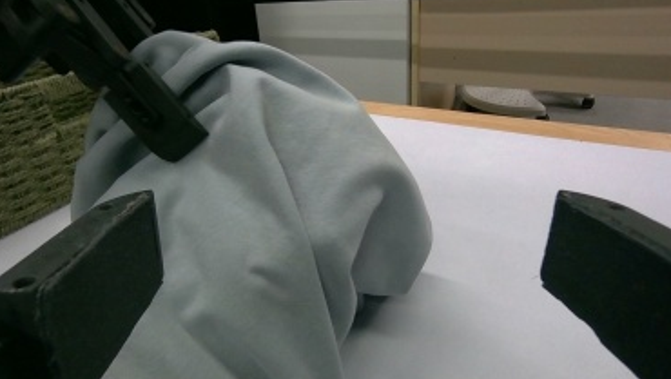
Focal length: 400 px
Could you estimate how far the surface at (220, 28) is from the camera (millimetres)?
~1507 millimeters
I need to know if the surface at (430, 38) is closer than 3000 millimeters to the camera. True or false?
true
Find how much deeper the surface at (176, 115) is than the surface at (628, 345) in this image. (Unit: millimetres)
~89 millimeters
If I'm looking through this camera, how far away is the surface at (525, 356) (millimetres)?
~211 millimeters
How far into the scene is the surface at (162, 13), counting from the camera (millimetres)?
~1429 millimeters
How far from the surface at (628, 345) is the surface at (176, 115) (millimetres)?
~164 millimeters
